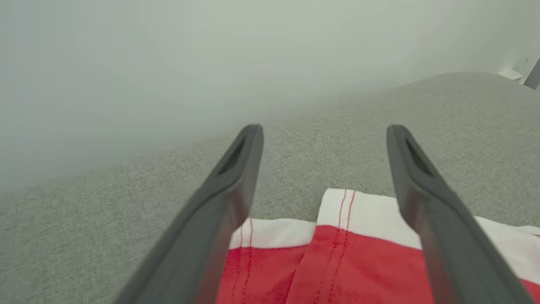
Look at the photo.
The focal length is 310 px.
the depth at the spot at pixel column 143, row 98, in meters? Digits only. 0.341
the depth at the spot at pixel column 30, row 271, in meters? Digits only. 0.167
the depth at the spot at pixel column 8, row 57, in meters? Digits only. 0.251
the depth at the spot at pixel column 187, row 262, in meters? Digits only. 0.071
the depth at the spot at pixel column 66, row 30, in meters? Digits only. 0.264
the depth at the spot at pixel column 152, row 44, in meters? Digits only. 0.307
